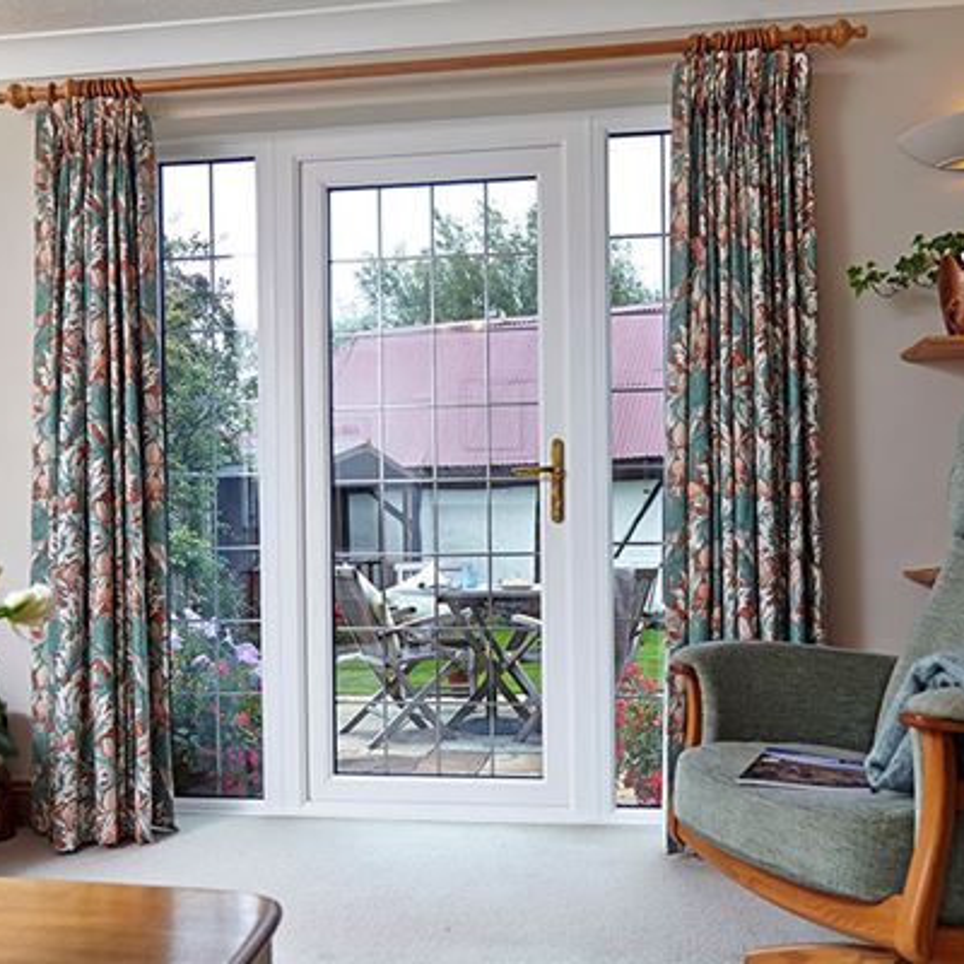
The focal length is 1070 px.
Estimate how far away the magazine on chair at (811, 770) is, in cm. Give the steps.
Endpoints: (736, 777), (869, 783)
Physical size ~ 23.9 cm
Size in pixels = sqrt((869 - 736)**2 + (783 - 777)**2) = 133 px
Distance = focal length * physical size / size in pixels = 1070 * 23.9 / 133 = 192.3 cm
